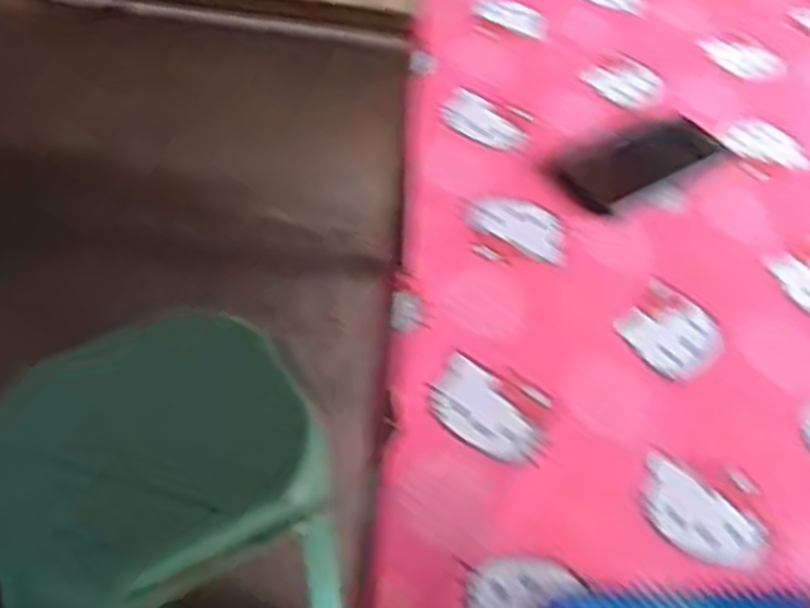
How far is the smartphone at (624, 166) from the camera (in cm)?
80.9
